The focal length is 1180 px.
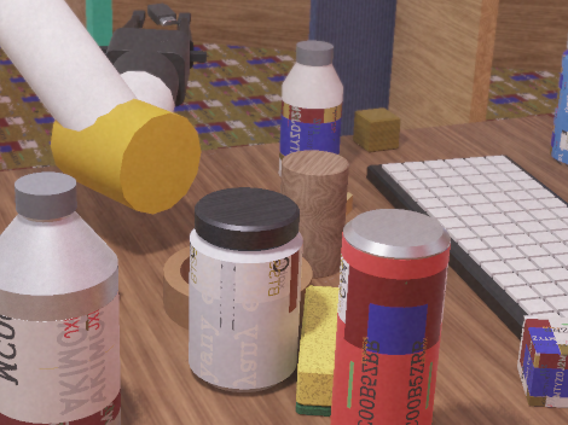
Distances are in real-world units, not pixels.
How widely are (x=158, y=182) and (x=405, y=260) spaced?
11.61 inches

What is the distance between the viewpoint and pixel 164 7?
1.046 meters

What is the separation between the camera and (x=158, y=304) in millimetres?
777

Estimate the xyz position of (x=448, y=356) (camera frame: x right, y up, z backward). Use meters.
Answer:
(0.102, -0.089, -0.730)

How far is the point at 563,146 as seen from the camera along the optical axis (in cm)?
102.8

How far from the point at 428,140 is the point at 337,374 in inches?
20.43

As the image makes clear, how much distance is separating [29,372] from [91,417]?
0.141 ft

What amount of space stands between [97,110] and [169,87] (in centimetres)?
9.6

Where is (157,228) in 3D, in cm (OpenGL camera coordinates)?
(-9.5, -1.2, -88.7)

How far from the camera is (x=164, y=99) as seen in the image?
2.842ft

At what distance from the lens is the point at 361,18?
271.5 cm

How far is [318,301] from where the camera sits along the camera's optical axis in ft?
2.381

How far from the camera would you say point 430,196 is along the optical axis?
3.024 ft

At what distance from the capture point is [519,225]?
0.878 meters
